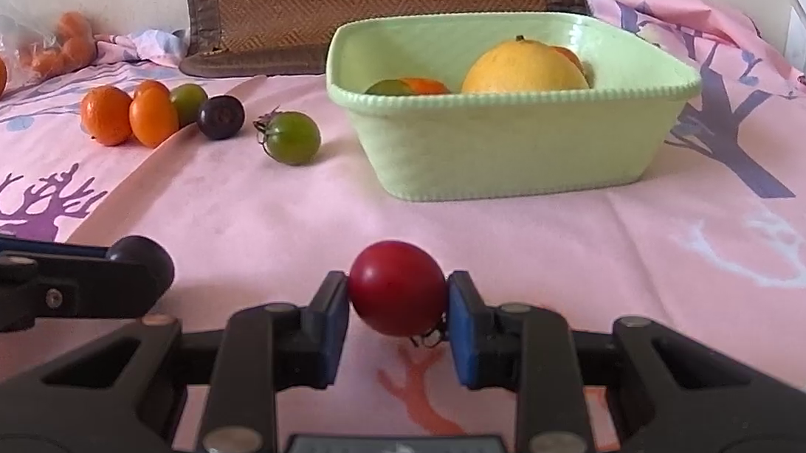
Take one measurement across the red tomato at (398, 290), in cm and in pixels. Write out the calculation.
Real span ≈ 2.6 cm
Edges: (398, 240), (398, 337)
Span in the image = 337 - 240 = 97 px
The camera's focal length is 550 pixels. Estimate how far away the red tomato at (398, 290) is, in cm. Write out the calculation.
Distance from the camera = focal length × real span / span in the image = 550 × 2.6 / 97 = 14.7 cm
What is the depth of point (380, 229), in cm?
22.8
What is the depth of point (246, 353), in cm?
8.1
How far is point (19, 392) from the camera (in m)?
0.057
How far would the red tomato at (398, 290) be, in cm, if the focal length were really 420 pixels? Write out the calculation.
Distance from the camera = focal length × real span / span in the image = 420 × 2.6 / 97 = 11.3 cm
